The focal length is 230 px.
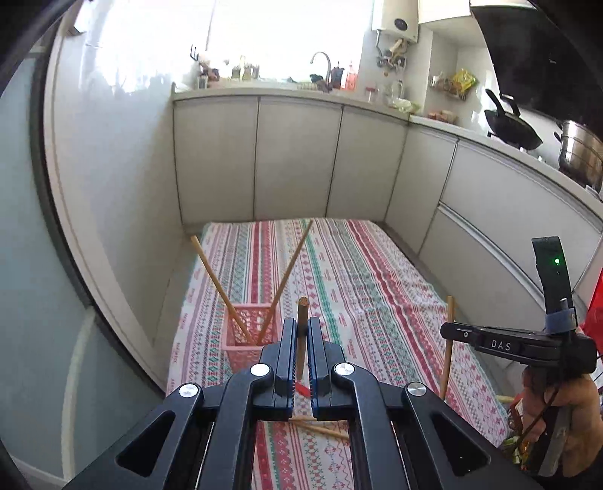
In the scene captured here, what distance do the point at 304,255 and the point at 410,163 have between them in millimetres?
927

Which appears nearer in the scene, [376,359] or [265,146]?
[376,359]

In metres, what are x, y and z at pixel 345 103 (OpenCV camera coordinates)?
(0.208, -0.788, 0.920)

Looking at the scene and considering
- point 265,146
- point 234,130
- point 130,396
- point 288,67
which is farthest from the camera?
point 288,67

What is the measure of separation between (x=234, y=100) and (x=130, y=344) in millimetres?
1024

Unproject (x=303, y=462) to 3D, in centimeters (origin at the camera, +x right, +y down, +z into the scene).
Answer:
(0.2, 27.5, 23.5)

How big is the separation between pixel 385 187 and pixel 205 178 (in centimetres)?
101.7

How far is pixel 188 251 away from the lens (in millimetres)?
1093

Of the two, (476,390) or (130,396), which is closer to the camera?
(130,396)

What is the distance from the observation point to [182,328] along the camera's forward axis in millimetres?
387

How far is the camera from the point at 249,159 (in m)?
1.028

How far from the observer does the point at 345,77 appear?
127.3 cm

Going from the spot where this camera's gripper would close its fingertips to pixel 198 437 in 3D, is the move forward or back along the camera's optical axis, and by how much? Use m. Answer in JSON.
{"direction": "back", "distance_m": 0.078}

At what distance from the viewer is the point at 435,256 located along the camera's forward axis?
100.8 cm

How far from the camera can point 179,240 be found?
1095 millimetres

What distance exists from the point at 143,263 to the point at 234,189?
0.619m

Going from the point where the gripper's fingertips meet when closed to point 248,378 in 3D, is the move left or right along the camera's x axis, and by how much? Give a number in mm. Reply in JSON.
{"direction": "left", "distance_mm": 19}

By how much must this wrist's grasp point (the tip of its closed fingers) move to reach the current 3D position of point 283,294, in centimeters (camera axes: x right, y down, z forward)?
(-4.1, 3.1, 37.1)

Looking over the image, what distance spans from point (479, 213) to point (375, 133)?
679mm

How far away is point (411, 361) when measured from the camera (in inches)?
15.22

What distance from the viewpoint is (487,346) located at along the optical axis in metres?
0.132

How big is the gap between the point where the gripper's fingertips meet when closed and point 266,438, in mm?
253

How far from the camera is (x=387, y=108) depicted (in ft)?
3.147

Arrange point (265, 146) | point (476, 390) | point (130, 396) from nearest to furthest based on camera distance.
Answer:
1. point (130, 396)
2. point (476, 390)
3. point (265, 146)

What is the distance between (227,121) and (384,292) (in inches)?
38.36

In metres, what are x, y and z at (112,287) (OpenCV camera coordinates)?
(-0.320, 0.037, 0.292)

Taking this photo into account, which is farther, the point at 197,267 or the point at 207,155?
the point at 207,155
